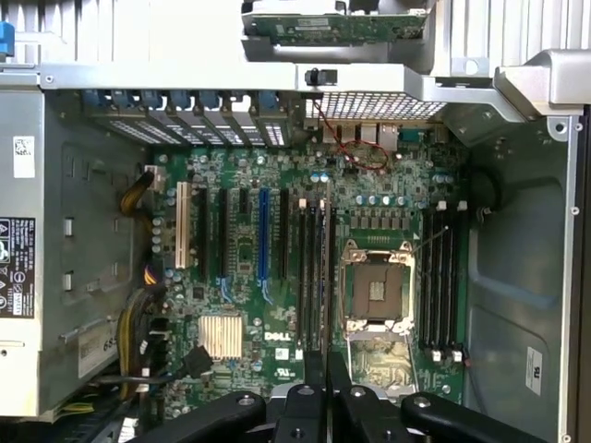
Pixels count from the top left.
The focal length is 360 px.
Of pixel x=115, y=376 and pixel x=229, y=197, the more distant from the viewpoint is pixel x=229, y=197.
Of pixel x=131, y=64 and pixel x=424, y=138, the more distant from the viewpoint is pixel x=424, y=138.
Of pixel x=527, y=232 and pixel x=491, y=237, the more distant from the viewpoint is pixel x=491, y=237.
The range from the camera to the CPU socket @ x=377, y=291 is 37.1 cm.
